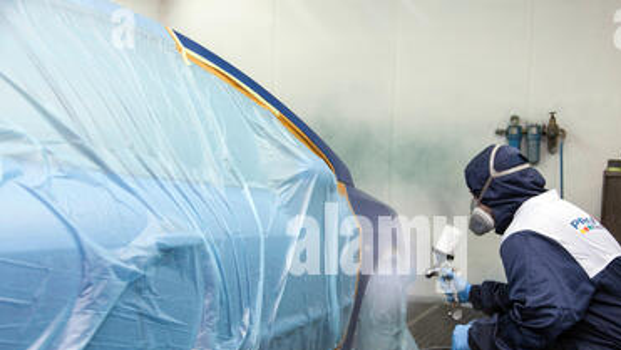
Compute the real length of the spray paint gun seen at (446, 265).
Around 0.30 meters.
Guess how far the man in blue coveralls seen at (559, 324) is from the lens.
Around 2.35 meters.
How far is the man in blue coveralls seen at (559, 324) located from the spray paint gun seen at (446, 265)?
Around 0.54 meters.
